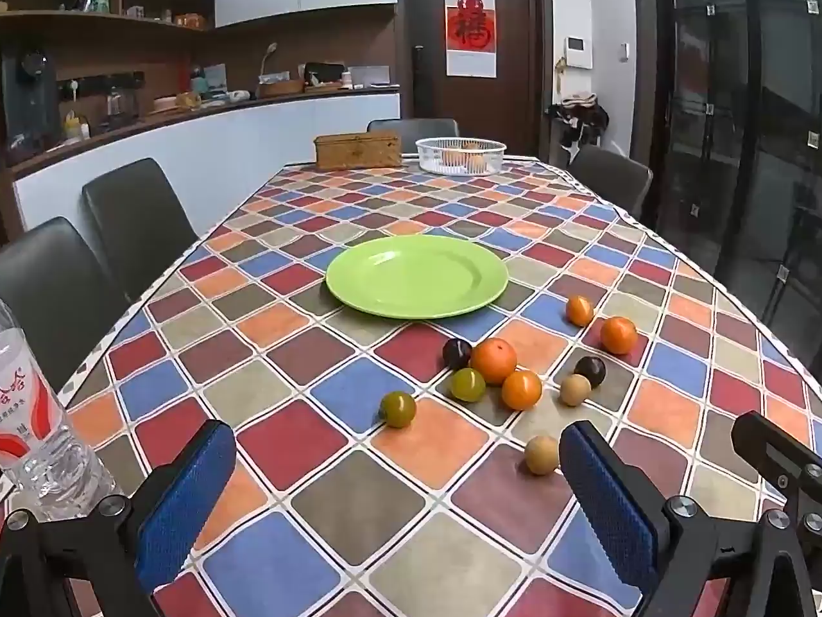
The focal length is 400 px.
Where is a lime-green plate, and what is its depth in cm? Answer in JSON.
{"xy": [410, 276], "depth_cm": 49.6}
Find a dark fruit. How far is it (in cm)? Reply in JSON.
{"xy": [592, 368], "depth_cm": 31.4}
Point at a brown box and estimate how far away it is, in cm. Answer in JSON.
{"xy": [378, 148], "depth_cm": 108.6}
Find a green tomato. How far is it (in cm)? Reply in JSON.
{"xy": [467, 386], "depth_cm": 30.7}
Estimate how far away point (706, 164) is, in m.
1.310
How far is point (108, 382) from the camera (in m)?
0.334
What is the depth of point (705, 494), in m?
0.206
